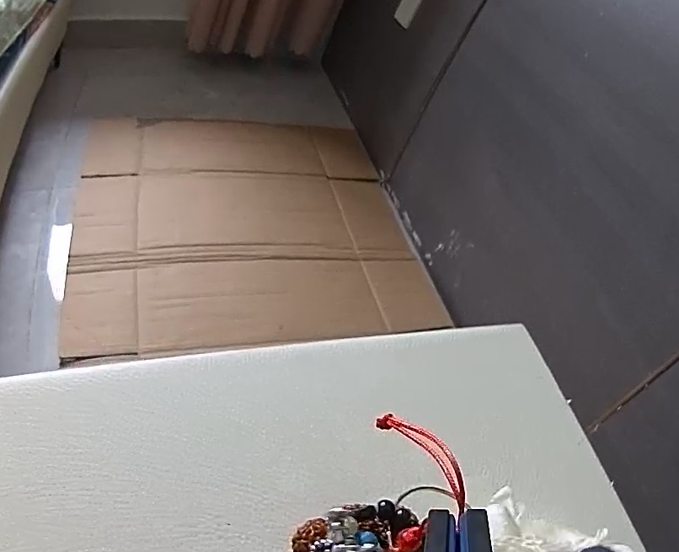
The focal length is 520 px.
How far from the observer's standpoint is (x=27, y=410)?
19.3cm

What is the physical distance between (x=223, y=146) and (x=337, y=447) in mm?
1057

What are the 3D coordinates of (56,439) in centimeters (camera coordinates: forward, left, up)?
(18.8, 12.3, -5.9)

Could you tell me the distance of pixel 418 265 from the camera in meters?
1.054

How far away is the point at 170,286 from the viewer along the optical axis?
0.846 m

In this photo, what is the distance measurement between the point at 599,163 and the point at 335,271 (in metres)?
0.506

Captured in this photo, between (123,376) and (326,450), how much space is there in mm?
99

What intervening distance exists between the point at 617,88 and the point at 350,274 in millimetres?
569

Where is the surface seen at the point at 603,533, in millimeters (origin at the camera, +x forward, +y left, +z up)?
(217, -134, -130)

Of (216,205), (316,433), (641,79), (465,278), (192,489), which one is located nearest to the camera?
(192,489)

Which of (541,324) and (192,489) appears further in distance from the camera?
(541,324)

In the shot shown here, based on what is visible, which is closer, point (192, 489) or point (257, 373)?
point (192, 489)

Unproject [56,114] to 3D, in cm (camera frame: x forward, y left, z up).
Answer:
(110.2, 70.7, 42.6)

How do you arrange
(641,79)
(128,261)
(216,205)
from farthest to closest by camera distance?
(216,205)
(128,261)
(641,79)

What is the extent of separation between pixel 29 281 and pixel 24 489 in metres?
0.727

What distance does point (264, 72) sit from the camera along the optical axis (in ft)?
4.879

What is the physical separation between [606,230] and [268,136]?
0.851 metres

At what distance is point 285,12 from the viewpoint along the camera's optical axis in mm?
1392

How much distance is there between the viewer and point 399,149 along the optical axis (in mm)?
1165

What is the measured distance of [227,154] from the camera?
114.7 cm

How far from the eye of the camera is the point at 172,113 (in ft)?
3.983

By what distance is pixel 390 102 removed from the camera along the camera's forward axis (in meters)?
1.207

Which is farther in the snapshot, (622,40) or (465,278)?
(465,278)
